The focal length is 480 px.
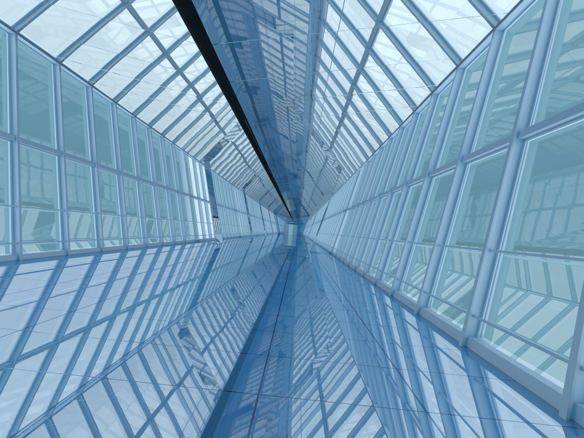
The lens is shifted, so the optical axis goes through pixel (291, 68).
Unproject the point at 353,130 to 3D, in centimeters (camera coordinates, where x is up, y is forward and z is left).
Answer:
(-198, 1550, -197)

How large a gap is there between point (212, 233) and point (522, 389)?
22.7 m

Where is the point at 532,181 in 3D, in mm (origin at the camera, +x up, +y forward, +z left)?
(-7145, 30500, -15184)

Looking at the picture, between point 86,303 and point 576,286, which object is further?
point 576,286

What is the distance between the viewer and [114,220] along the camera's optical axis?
96.8 ft

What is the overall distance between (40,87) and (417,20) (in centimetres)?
3734

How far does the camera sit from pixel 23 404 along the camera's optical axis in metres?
2.45

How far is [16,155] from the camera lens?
9559 millimetres

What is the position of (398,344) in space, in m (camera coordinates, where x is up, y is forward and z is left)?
(-2.67, 4.66, -1.03)

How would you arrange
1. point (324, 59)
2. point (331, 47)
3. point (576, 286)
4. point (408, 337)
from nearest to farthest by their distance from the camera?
point (408, 337), point (331, 47), point (324, 59), point (576, 286)

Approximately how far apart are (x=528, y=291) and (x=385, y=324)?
26.3 meters

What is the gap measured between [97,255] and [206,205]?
46.2ft

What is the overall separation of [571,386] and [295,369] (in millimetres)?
1801

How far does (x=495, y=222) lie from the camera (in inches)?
207

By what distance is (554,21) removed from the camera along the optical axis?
5.97 metres

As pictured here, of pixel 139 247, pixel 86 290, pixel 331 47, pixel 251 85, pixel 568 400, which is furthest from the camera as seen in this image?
pixel 139 247

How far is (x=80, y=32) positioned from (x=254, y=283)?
553cm

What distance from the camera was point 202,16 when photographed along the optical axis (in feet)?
21.3

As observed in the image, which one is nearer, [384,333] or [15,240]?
[384,333]

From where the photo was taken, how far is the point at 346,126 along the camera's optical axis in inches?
584

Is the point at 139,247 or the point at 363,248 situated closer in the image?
the point at 363,248

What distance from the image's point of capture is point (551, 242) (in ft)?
97.2

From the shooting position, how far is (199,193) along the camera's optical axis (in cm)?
2533
